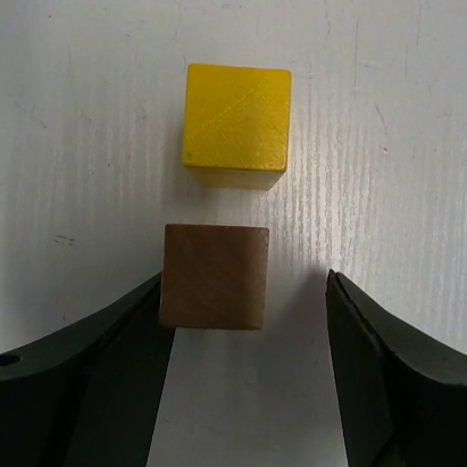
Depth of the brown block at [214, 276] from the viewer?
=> 4.0 inches
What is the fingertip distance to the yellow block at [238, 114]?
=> 2.5 inches
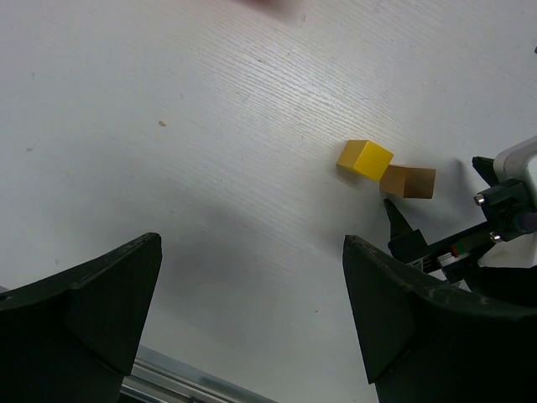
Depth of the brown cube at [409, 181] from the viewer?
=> 10.1 inches
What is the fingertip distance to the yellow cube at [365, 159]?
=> 5.7 inches
